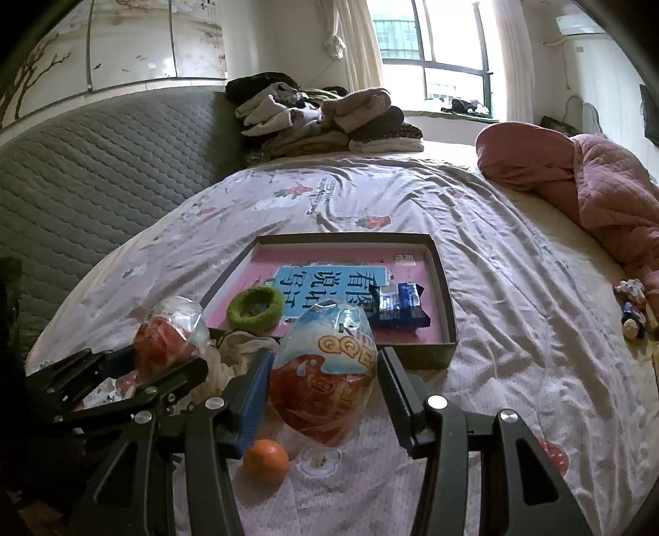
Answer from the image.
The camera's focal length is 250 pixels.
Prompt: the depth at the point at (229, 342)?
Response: 22 cm

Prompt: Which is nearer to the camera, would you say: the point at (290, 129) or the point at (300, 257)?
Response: the point at (300, 257)

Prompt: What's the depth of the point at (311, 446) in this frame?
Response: 18 cm

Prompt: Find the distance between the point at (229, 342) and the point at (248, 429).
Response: 16 cm

